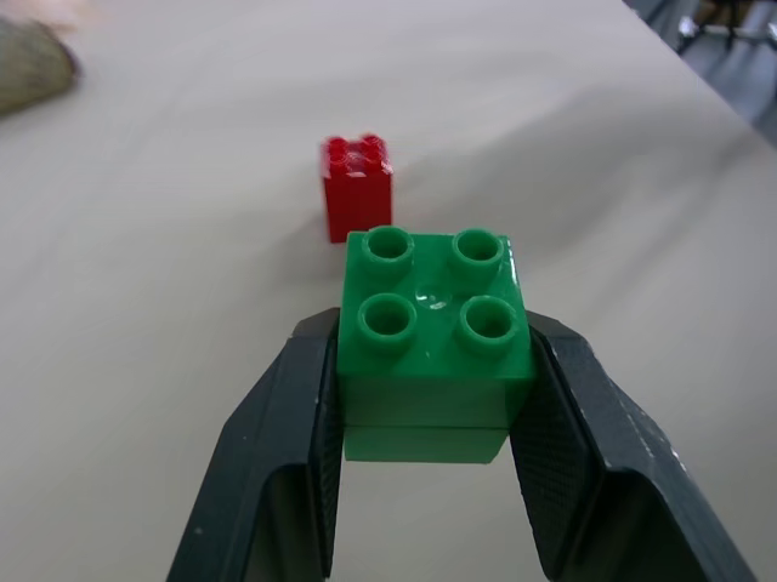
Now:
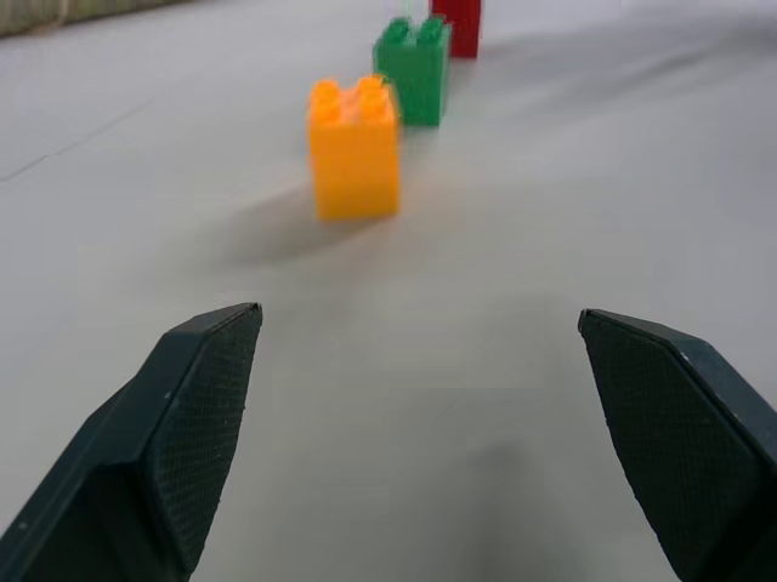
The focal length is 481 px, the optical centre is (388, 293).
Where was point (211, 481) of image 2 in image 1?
on the gripper
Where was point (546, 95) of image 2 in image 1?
hidden
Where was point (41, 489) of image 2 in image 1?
on the gripper
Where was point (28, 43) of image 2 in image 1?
out of view
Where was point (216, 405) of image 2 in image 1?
on the gripper
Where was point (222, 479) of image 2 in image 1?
on the gripper
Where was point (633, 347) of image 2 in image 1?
on the gripper
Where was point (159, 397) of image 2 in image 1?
on the gripper
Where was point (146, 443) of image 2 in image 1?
on the gripper
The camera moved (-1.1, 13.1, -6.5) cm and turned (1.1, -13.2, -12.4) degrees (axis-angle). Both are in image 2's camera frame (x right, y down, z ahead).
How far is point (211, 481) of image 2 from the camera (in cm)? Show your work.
In image 1: it moves with the camera, so can't triangulate
Depth: about 7.2 cm
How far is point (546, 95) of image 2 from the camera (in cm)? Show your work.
In image 1: hidden, so can't triangulate
Depth: about 27.7 cm
